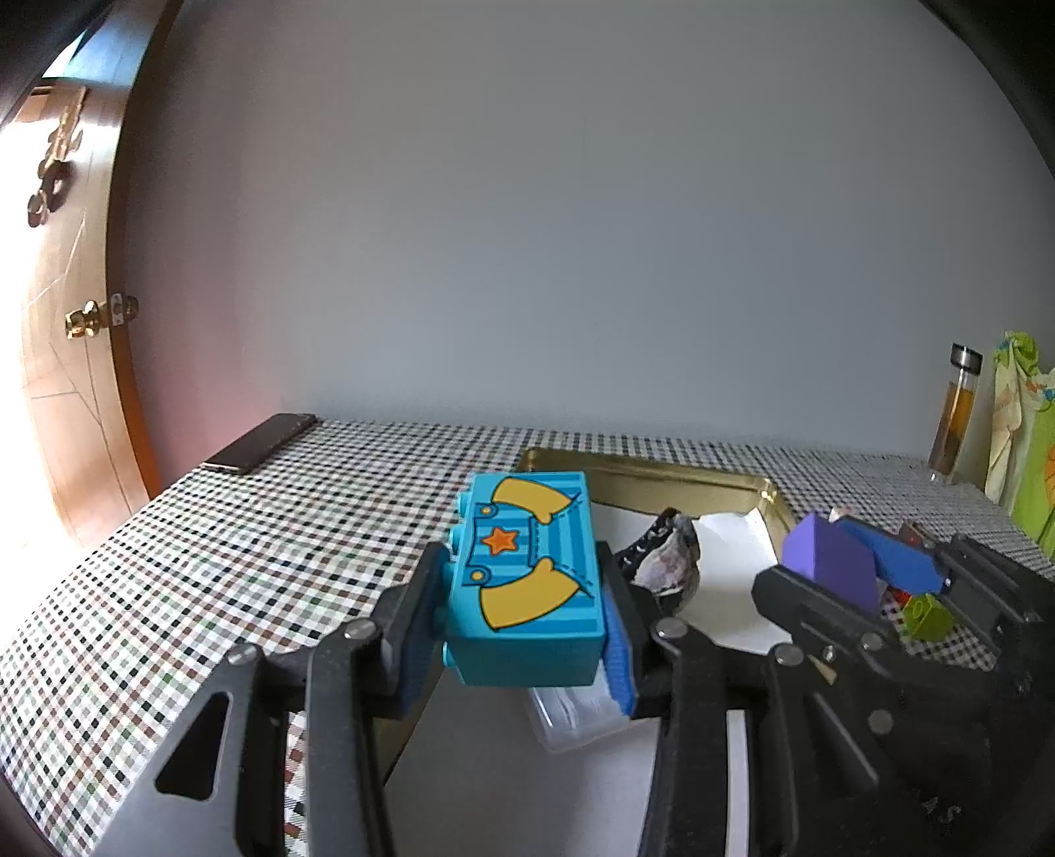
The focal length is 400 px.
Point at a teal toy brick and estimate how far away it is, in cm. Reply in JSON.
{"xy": [525, 614], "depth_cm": 9.0}
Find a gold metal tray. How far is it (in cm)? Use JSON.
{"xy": [646, 486], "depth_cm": 29.5}
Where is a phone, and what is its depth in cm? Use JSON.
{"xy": [250, 450], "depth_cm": 38.4}
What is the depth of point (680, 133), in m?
0.33
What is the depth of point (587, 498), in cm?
12.3
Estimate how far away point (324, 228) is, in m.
0.42
